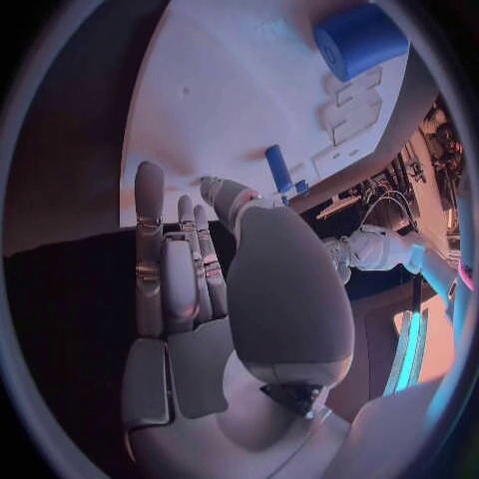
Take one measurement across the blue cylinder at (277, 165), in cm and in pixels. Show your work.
True span ~ 4.0 cm
Edge pixels: (271, 147), (286, 191)
Span in pixels = sqrt((286 - 271)**2 + (191 - 147)**2) = 46 px
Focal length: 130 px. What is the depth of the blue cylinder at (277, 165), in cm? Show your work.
Depth = focal length * true span / span in pixels = 130 * 4.0 / 46 = 11.3 cm
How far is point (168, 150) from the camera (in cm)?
8.6
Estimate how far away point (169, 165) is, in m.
0.100
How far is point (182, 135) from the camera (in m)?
0.080
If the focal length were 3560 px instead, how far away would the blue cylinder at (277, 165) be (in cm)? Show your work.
Depth = focal length * true span / span in pixels = 3560 * 4.0 / 46 = 309.6 cm
